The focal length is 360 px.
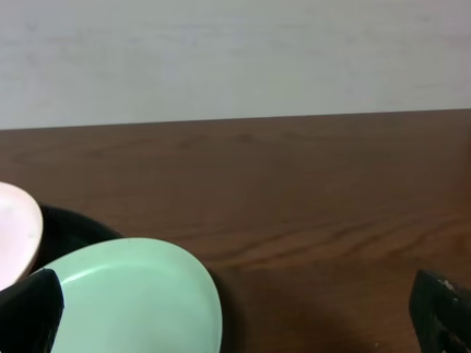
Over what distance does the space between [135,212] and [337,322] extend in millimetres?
233

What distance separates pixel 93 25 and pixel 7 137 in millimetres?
224

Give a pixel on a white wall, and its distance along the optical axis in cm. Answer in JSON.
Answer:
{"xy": [210, 42], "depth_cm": 54.5}

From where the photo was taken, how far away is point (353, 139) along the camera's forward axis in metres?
0.55

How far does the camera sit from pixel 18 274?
0.28 meters

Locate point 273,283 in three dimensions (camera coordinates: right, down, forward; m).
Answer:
(0.033, 0.092, 0.308)

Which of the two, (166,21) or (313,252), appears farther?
(166,21)

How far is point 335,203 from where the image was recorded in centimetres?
40.7

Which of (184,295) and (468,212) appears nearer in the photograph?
(184,295)

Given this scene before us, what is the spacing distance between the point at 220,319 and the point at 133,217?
189 mm

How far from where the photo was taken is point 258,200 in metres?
0.41

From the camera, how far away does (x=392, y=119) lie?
612mm

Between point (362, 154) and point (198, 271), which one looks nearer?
point (198, 271)

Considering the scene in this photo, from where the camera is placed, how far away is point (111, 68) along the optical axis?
1.795 feet

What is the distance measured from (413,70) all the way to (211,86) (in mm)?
348

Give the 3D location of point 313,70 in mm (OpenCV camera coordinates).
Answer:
(130, -176, 587)

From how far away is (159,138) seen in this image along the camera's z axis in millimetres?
545

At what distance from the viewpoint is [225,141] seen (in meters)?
0.54
